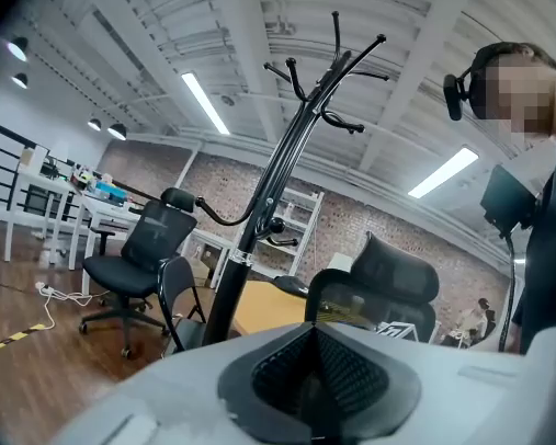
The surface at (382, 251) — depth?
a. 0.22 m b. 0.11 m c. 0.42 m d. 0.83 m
c
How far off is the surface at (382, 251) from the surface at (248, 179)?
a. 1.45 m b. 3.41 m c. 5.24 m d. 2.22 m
b
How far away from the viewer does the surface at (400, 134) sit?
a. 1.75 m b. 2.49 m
a
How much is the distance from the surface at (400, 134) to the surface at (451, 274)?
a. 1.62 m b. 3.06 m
b
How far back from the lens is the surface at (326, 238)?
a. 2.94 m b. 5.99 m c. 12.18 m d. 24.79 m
a
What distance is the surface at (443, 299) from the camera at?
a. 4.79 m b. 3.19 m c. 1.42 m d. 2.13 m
d
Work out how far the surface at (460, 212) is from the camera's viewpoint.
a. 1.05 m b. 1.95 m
b
